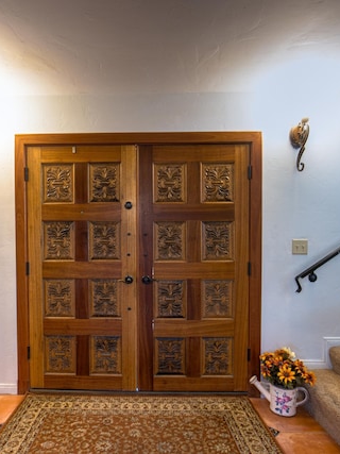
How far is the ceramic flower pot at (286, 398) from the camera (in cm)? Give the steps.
Opposite edges: (269, 397), (309, 397)
Real size ≈ 29.1 cm
Apparent size = 309 - 269 = 40 px
Focal length ≈ 270 px
Distance from the camera = focal length · real size / apparent size = 270 · 29.1 / 40 = 196.4 cm
